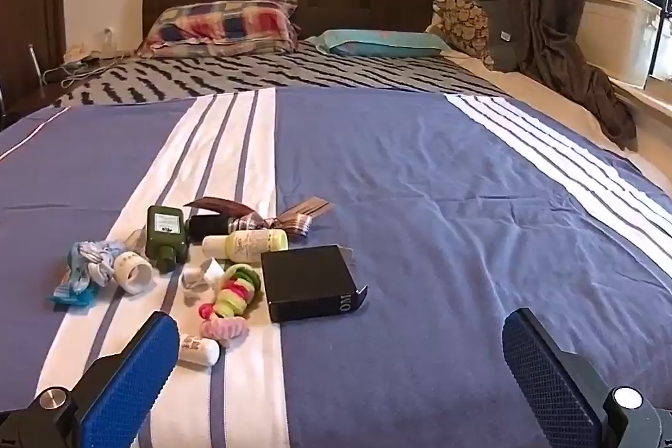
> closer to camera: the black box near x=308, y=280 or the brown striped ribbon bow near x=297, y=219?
The black box.
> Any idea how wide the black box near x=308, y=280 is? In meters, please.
0.070 m.
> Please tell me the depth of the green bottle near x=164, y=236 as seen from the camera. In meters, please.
0.364 m.
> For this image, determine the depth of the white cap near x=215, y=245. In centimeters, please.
37.0 cm.
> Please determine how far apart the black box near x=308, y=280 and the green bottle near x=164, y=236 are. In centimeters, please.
15.6 cm.
